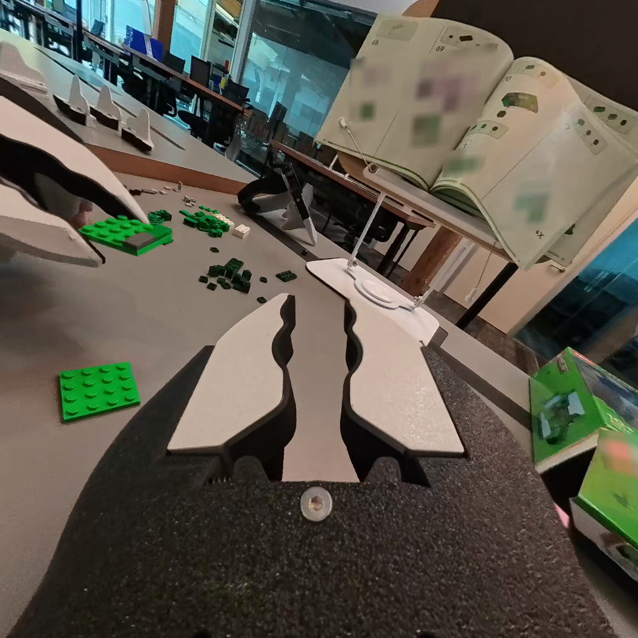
<question>what is distance of point (613, 350) to the camera
(in cm) Digits only.</question>
<answer>235</answer>
<question>Depth comparison between point (222, 209) and point (589, 541): which is farther?</question>
<answer>point (222, 209)</answer>
<question>Which one is closer up, point (40, 51) or point (199, 109)?</question>
<answer>point (40, 51)</answer>
<question>How far is point (199, 109) to point (222, 209) in cm? Digits only.</question>
<answer>384</answer>
<question>Estimate the camera's range to point (159, 79). (in cm) Digits only.</question>
<answer>252</answer>
<question>How far away from the viewer does point (351, 32) sit in cm? Digits only.</question>
<answer>362</answer>
